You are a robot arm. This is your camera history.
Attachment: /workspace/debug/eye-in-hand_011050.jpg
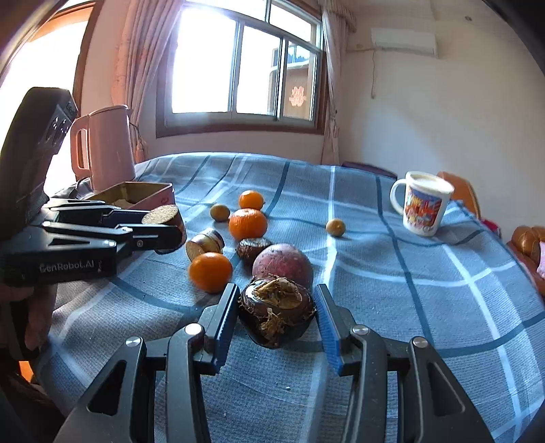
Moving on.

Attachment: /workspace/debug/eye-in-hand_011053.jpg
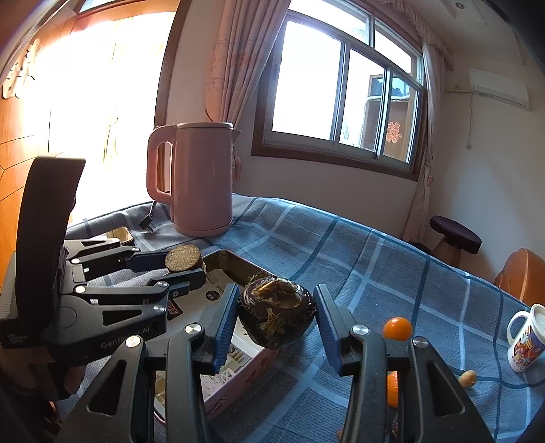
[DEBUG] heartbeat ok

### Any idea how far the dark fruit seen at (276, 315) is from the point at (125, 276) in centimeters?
Best guess: 27.9 centimetres.

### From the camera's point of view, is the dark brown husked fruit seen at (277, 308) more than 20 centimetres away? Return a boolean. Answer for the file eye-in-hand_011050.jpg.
False

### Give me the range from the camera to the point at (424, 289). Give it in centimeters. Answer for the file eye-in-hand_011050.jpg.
Depth: 19.0 centimetres.

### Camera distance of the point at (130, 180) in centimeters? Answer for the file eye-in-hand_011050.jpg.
Estimated at 44.8 centimetres.

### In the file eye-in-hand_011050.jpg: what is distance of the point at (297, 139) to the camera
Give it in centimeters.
I'd say 192.8 centimetres.

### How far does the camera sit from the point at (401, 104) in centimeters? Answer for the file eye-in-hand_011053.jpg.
Its depth is about 147.9 centimetres.

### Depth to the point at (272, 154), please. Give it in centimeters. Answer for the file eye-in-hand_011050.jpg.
Maybe 177.5 centimetres.

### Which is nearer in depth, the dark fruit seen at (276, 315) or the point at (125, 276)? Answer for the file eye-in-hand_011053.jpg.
The dark fruit seen at (276, 315) is nearer.

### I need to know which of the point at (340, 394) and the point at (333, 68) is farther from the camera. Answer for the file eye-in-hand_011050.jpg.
It's the point at (333, 68).

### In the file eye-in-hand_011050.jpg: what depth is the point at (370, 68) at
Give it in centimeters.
168.8 centimetres.

